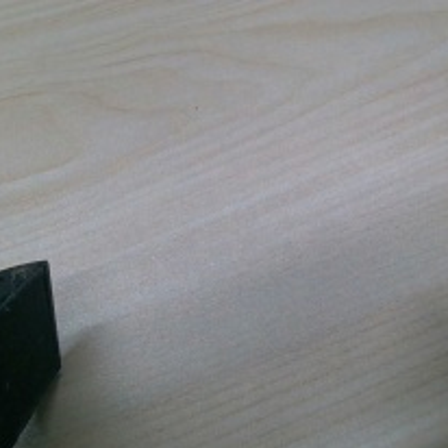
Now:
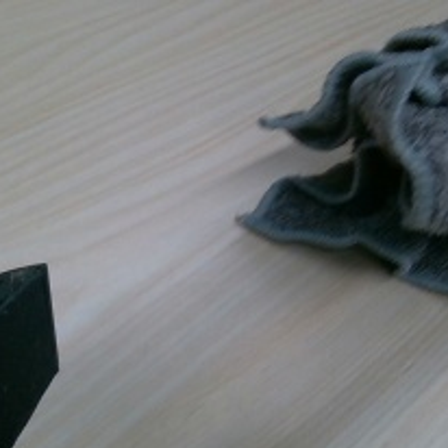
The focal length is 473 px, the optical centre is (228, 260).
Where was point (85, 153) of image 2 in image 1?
out of view
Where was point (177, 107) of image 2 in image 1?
out of view
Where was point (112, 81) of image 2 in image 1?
out of view
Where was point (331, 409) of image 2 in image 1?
out of view
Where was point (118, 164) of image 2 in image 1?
out of view
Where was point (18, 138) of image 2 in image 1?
out of view
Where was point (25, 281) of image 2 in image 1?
on the gripper
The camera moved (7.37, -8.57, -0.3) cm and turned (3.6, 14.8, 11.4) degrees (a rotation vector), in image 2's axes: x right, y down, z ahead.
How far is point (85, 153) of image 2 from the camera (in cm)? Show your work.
Match in image 1: out of view, so can't triangulate
Depth by eye: about 20.2 cm
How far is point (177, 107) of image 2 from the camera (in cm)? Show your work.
Match in image 1: out of view, so can't triangulate
Depth by eye: about 22.5 cm
